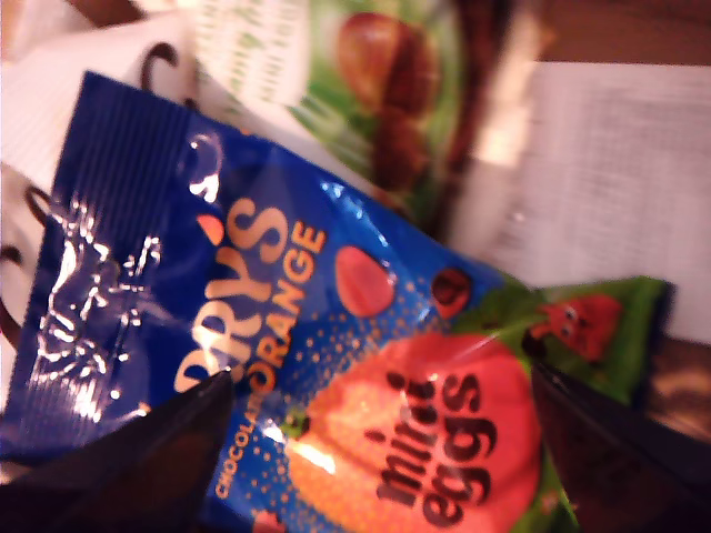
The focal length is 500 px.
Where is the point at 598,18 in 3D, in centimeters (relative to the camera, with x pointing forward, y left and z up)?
(14.8, -6.9, 7.5)

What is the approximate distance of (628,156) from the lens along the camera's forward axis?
0.148m

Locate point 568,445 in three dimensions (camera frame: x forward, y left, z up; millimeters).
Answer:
(112, -46, -39)

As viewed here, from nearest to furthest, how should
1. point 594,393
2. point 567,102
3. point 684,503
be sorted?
point 684,503 → point 594,393 → point 567,102

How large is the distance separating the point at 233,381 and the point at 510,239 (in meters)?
0.092

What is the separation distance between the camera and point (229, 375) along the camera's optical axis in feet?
0.428

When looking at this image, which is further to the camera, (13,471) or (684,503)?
(13,471)

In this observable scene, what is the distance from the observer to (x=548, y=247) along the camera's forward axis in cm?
15.5

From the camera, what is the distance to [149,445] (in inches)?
3.67

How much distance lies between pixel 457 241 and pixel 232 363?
7.7 centimetres

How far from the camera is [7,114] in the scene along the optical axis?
16.4cm

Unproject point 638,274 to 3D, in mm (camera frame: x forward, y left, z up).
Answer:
(145, -79, -1)

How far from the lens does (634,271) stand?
0.146 meters

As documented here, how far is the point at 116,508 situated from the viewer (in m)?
0.084

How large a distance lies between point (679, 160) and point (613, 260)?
0.033 metres

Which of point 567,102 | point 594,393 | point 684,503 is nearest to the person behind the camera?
point 684,503

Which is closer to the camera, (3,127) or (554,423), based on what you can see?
(554,423)

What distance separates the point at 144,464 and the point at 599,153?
0.143m

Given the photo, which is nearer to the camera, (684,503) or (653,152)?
(684,503)

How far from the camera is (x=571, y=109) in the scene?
151mm

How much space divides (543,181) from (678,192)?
36mm

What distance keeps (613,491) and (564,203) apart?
86 millimetres

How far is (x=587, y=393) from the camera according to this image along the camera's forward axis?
0.111m
